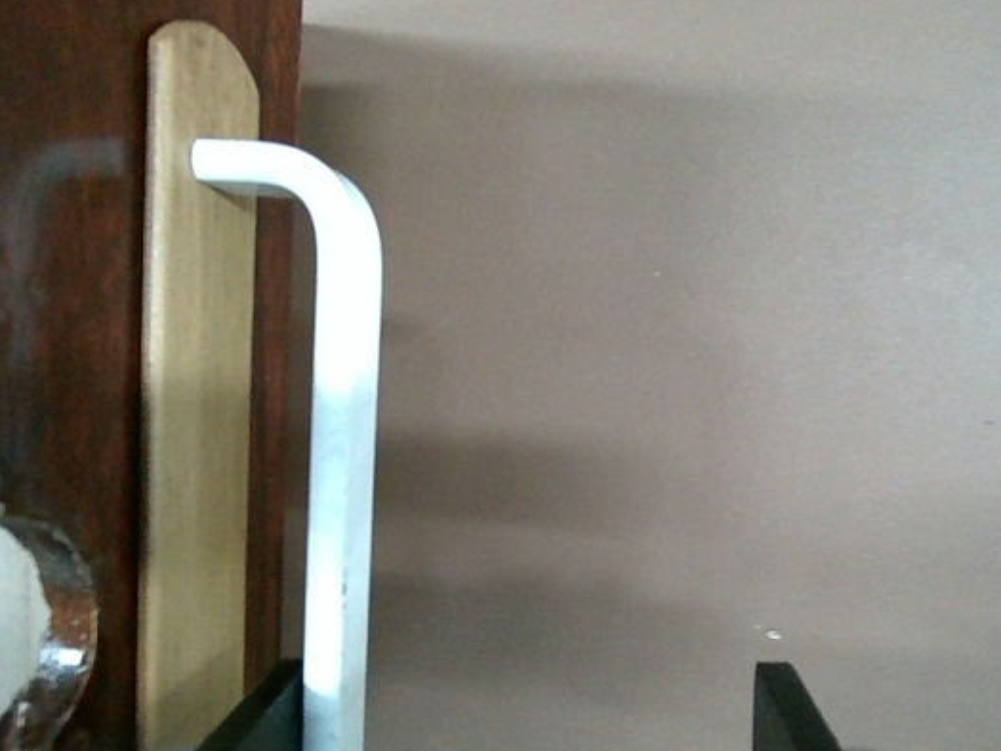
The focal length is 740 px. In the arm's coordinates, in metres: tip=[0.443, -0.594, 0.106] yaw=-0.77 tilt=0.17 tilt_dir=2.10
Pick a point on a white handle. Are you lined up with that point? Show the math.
White handle: at (342, 507)
Spot straight below the gripper: (606, 573)
Error right in the picture ≈ -0.025 m
Error up in the picture ≈ 0.050 m
Picture right, in the arm's axes = (cos(yaw), sin(yaw)) = (cos(-0.77), sin(-0.77)) = (0.718, -0.696)
Picture up, in the arm's axes = (-sin(yaw), cos(yaw)) = (0.696, 0.718)
Move = error right × picture right + error up × picture up = -0.025 × (0.718, -0.696) + 0.050 × (0.696, 0.718) = (0.017, 0.053) m
New position = tip + move = (0.443, -0.594) + (0.017, 0.053) = (0.460, -0.541) m
Length of the move = √(0.017² + 0.053²) = 0.056 m
Lined up (within 0.02 m)? 0.056 ≥ 0.02, so no
